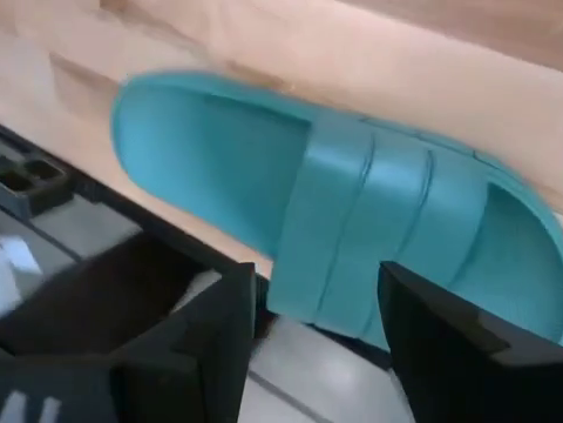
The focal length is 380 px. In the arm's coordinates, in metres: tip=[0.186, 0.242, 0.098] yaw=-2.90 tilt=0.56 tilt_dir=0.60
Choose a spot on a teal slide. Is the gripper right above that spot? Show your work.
Teal slide: pixel (346, 192)
Where the gripper would land: (383, 195)
Error right in the image ≈ -0.014 m
Error up in the image ≈ -0.001 m
Image right, in the arm's axes = (cos(yaw), sin(yaw)) = (cos(-2.90), sin(-2.90)) = (-0.971, -0.239)
Image up, in the arm's axes = (-sin(yaw), cos(yaw)) = (0.239, -0.971)
Move = error right × image right + error up × image up = -0.014 × (-0.971, -0.239) + (-0.001) × (0.239, -0.971) = (0.013, 0.004) m
New position = tip + move = (0.186, 0.242) + (0.013, 0.004) = (0.199, 0.246) m
Distance to move = √(0.013² + 0.004²) = 0.014 m
Lined up (within 0.02 m)? 0.014 < 0.02, so yes
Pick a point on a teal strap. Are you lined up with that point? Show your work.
Teal strap: pixel (339, 148)
Where the gripper would land: (383, 195)
Error right in the image ≈ -0.021 m
Error up in the image ≈ 0.014 m
Image right, in the arm's axes = (cos(yaw), sin(yaw)) = (cos(-2.90), sin(-2.90)) = (-0.971, -0.239)
Image up, in the arm's axes = (-sin(yaw), cos(yaw)) = (0.239, -0.971)
Move = error right × image right + error up × image up = -0.021 × (-0.971, -0.239) + 0.014 × (0.239, -0.971) = (0.024, -0.009) m
New position = tip + move = (0.186, 0.242) + (0.024, -0.009) = (0.210, 0.233) m
Distance to move = √(0.024² + (-0.009)²) = 0.026 m
Lined up (within 0.02 m)? 0.026 ≥ 0.02, so no
